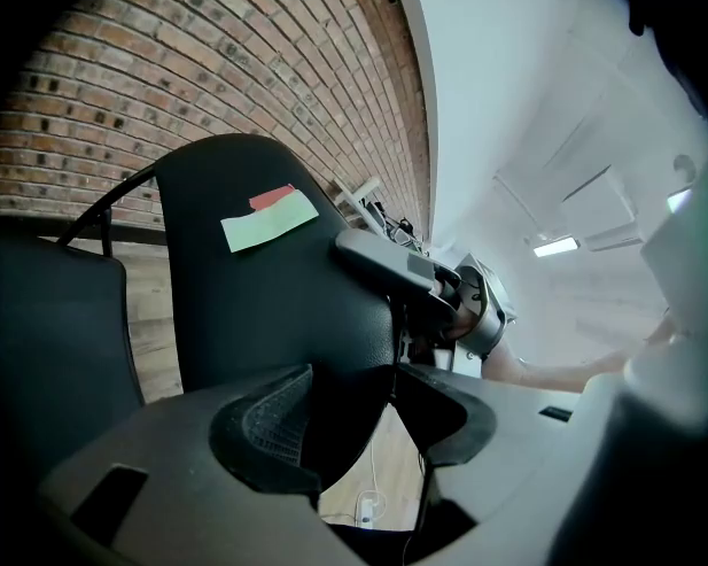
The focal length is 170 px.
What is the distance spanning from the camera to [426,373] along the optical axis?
0.074 metres

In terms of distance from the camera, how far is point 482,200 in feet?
8.546

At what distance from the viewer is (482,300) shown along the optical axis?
11.9 cm

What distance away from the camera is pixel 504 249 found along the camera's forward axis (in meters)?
2.963

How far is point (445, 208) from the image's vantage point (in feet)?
6.760

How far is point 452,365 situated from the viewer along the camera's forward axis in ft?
0.345

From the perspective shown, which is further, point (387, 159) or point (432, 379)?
point (387, 159)

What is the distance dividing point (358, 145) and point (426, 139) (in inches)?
23.04

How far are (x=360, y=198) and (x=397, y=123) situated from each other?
1.709 ft

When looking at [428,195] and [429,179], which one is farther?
[428,195]

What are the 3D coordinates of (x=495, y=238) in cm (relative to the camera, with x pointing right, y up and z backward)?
(294.8, 92.4, -299.0)

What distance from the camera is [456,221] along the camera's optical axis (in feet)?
9.809

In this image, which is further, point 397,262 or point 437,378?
point 397,262

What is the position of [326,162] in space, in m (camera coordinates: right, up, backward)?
(-0.141, 0.626, -0.786)

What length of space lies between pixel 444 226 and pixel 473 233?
1225mm

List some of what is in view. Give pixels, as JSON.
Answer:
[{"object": "dark backrest", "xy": [272, 277]}]

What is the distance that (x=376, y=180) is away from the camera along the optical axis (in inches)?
41.46

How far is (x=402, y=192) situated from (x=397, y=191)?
0.080m
